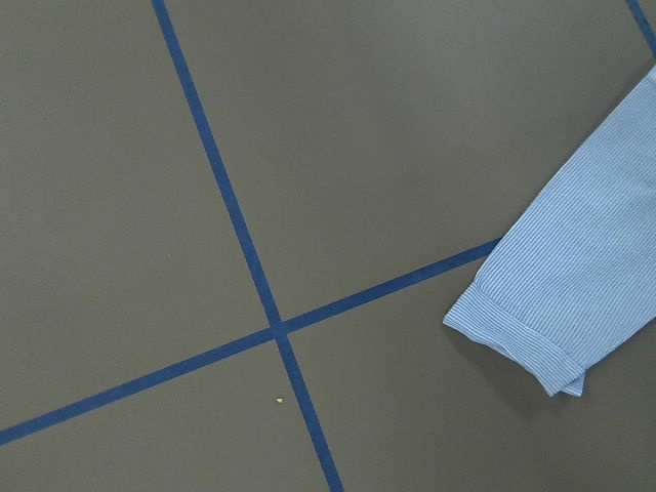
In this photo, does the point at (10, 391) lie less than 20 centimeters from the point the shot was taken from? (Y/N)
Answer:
N.
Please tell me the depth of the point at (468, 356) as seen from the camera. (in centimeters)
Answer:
The camera is 38 centimeters from the point at (468, 356).
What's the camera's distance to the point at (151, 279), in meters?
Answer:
Approximately 0.37 meters.
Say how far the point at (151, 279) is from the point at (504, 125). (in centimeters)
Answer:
Around 32 centimeters, point to point.
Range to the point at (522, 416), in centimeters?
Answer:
Approximately 37 centimeters.
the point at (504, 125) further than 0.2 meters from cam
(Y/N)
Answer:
Y.
